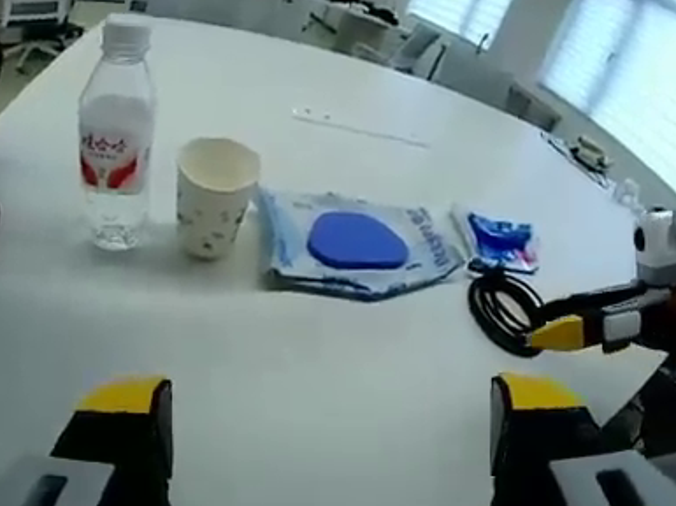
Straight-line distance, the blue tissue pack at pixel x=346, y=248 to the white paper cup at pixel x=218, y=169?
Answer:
14.3 centimeters
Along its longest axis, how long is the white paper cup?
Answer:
9.4 centimeters
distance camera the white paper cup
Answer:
26.3 centimeters
